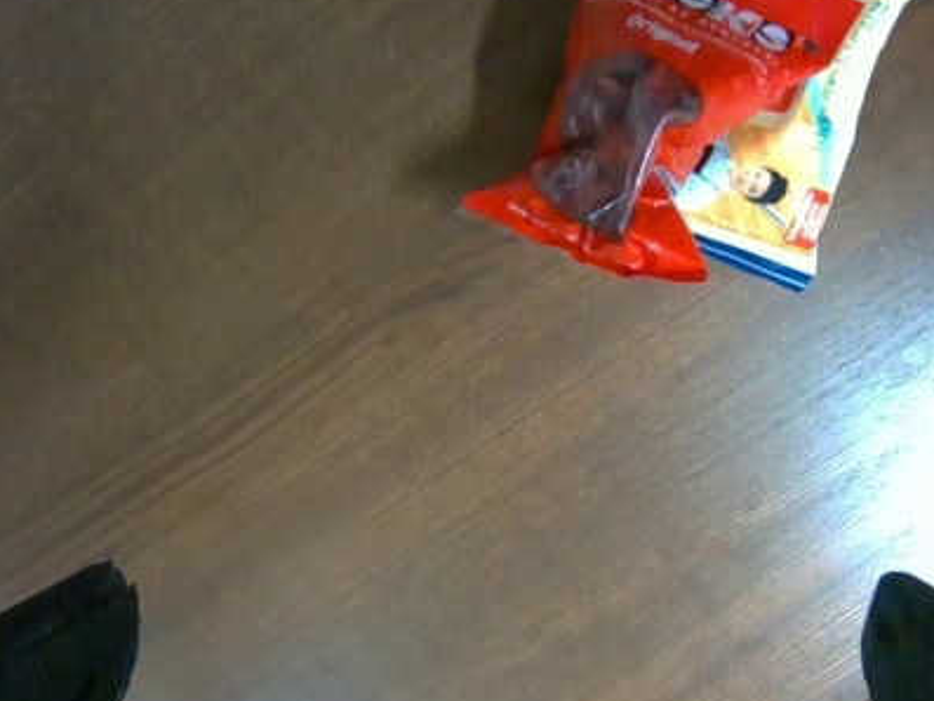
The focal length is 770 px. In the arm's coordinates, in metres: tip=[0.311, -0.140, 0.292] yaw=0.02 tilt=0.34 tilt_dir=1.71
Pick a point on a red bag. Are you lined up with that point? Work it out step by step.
Red bag: pixel (704, 27)
Spot straight below the gripper: (523, 345)
Gap right in the image ~ 0.073 m
Gap up in the image ~ 0.139 m
Image right, in the arm's axes = (cos(yaw), sin(yaw)) = (cos(0.02), sin(0.02)) = (1.000, 0.020)
Image up, in the arm's axes = (-sin(yaw), cos(yaw)) = (-0.020, 1.000)
Move = gap right * image right + gap up * image up = 0.073 * (1.000, 0.020) + 0.139 * (-0.020, 1.000) = (0.070, 0.140) m
New position = tip + move = (0.311, -0.140) + (0.070, 0.140) = (0.381, 0.000) m
Distance to move = sqrt(0.070**2 + 0.140**2) = 0.157 m
Lined up (within 0.02 m)? 0.157 >= 0.02, so no
